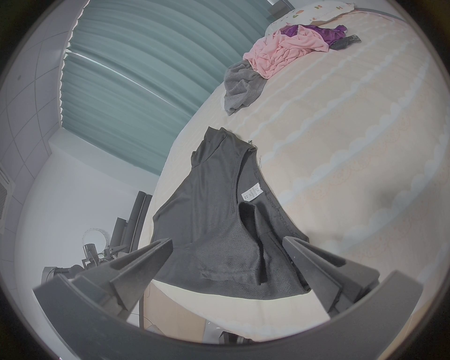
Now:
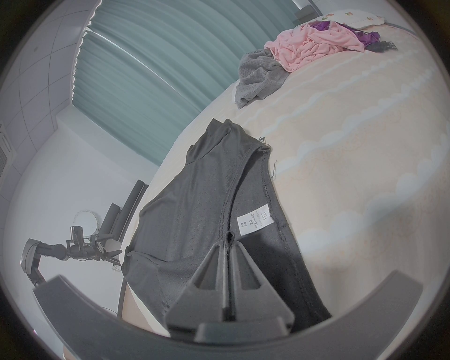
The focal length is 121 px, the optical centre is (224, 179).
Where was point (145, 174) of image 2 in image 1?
[146, 184]
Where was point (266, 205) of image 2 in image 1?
[257, 183]
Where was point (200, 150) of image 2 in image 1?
[202, 154]
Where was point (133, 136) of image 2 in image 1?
[128, 149]
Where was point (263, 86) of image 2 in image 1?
[247, 96]
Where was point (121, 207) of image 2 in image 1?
[127, 220]
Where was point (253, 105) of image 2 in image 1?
[241, 112]
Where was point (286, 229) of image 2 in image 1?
[270, 193]
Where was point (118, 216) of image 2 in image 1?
[125, 229]
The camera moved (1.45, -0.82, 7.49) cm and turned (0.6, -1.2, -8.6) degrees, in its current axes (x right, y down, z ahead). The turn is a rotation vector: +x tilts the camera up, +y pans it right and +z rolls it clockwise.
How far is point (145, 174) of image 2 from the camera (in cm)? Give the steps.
Match in image 1: (146, 184)
Lens distortion: too large to triangulate
Estimated depth ≈ 227.0 cm
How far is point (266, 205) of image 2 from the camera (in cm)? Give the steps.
Match in image 1: (257, 183)
Lens distortion: small
With the camera's turn undone = (257, 183) rotated by (-0.6, 1.2, 8.6) degrees = (259, 189)
Shift in y = 189 - 205 = -16 px
Pixels from centre = 189 - 179 = 10 px
Depth = (focal length * move down - pixels from centre * move ahead) / shift = (121 * (-0.82) - 10 * 7.49) / (-16) = (-99.22 - 74.9) / (-16) = -174.12 / (-16) = 10.9 cm
